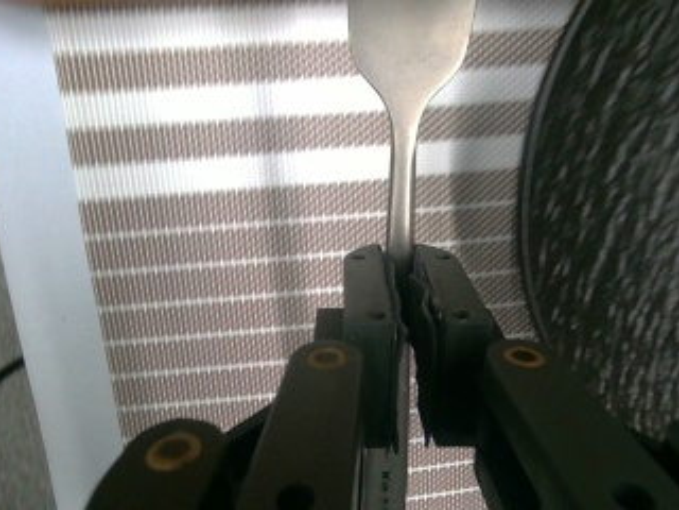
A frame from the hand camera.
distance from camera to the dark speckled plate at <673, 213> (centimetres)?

15.5 centimetres.

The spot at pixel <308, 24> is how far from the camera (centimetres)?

14.7 centimetres.

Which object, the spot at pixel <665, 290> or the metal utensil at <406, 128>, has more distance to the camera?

The spot at pixel <665, 290>.

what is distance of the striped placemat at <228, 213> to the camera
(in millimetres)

159 millimetres.

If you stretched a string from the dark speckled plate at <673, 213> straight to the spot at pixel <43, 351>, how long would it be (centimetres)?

22.7 centimetres.

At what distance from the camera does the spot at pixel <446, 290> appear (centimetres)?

8.6 centimetres.

